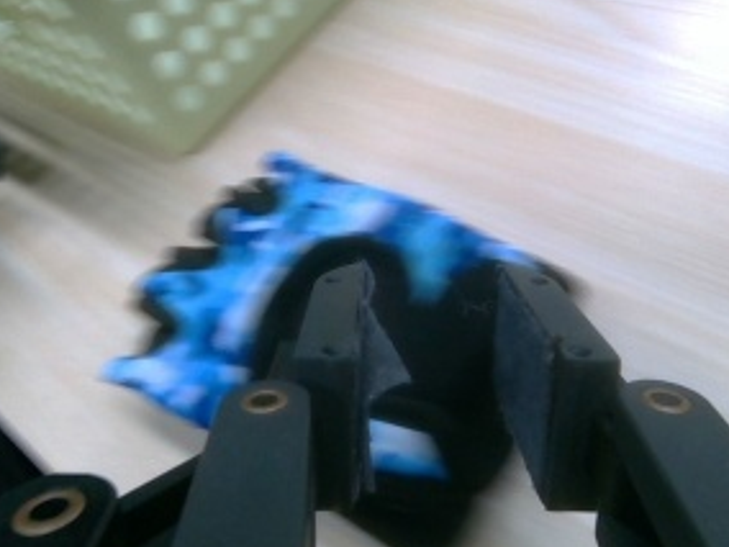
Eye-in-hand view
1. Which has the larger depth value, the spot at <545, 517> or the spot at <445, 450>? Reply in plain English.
The spot at <545, 517>, by depth.
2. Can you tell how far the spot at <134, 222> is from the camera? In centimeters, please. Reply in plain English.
Around 22.0 centimeters.
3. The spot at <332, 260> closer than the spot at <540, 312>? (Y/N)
N
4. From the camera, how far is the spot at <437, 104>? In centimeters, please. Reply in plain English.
That's 21.8 centimeters.
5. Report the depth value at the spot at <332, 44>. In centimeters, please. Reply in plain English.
25.2 centimeters.
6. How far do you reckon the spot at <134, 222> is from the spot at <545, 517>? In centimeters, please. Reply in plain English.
About 17.8 centimeters apart.
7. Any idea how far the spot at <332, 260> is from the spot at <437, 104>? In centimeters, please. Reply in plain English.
10.1 centimeters
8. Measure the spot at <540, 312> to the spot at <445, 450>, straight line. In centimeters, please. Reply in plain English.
~3.9 centimeters
